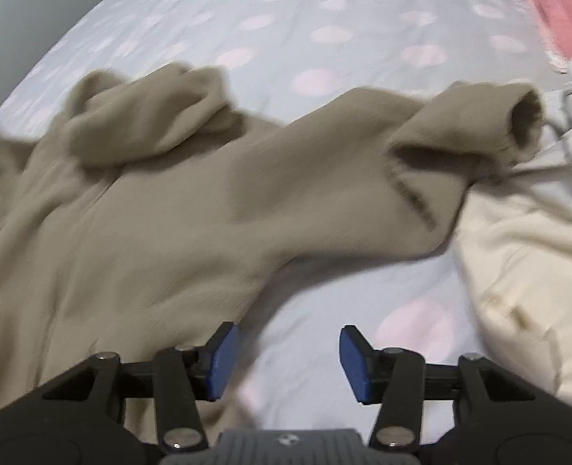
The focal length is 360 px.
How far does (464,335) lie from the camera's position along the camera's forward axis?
11.72 inches

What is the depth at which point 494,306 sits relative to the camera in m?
0.252

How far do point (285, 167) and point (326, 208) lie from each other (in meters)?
0.056

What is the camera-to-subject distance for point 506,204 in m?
0.313

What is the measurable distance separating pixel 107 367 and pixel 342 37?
647 mm

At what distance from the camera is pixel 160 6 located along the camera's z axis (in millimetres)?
877

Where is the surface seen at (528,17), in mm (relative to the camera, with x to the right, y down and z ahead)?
(527, -482, 558)

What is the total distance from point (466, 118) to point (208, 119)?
30.5 cm

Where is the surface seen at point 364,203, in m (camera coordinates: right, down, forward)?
(0.077, -0.029, 0.351)

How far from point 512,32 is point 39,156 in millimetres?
917

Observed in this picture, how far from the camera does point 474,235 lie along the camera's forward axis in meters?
0.319

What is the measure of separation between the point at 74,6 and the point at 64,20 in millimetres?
126

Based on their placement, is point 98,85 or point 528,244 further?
point 98,85

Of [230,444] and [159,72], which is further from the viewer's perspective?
[159,72]

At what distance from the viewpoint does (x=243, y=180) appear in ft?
1.125

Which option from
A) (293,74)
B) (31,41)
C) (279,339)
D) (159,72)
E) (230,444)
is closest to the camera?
(230,444)

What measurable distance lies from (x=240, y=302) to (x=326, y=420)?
0.130 meters

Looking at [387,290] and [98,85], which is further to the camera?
[98,85]

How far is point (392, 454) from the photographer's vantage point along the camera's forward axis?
0.165 ft

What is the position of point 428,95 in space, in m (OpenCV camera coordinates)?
(0.203, -0.197, 0.466)

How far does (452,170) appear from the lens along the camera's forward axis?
34.1 cm

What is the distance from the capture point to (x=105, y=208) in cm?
41.8

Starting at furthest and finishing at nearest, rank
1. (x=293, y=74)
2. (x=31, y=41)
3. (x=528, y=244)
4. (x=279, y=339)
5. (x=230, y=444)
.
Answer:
(x=31, y=41)
(x=293, y=74)
(x=279, y=339)
(x=528, y=244)
(x=230, y=444)
